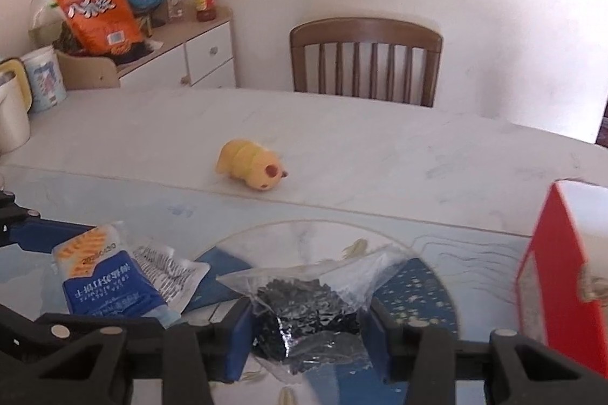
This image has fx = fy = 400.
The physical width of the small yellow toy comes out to 4.3 centimetres.
